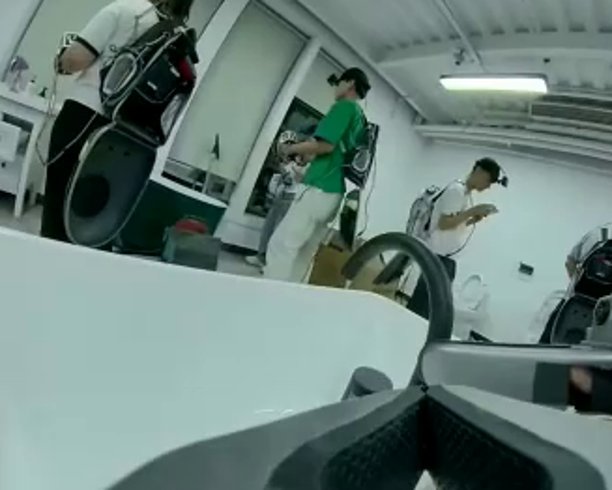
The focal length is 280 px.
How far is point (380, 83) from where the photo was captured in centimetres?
346.5

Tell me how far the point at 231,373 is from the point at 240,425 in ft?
0.685

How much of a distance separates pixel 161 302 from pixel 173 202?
171.8cm

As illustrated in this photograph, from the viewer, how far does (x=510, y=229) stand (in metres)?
2.780

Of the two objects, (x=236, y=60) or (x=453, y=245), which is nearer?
(x=453, y=245)

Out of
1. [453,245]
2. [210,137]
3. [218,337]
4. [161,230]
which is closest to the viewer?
[218,337]

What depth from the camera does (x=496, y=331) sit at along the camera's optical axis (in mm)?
2681

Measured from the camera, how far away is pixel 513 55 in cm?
169.2

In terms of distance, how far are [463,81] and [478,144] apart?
1.367 meters

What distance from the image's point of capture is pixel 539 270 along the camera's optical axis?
2.401 metres

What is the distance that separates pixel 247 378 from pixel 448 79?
10.135 feet

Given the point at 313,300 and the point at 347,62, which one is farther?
the point at 347,62

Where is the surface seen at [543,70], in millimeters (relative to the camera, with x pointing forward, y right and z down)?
(1769, 2074, -1751)

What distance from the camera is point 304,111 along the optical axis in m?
3.381

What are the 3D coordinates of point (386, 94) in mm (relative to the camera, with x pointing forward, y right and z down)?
(3565, 986, -2111)

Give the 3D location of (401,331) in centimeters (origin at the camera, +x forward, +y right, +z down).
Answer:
(111.0, 38.1, 37.1)

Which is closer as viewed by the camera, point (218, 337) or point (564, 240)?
point (218, 337)

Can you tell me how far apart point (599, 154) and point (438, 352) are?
3.394 metres

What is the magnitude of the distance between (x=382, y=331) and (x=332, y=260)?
1.695 metres

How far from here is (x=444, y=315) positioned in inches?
9.97

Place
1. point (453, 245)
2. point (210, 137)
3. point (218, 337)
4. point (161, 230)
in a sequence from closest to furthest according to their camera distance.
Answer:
point (218, 337) < point (453, 245) < point (161, 230) < point (210, 137)

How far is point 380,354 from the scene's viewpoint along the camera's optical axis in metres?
1.125

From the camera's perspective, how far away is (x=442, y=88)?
3113 mm
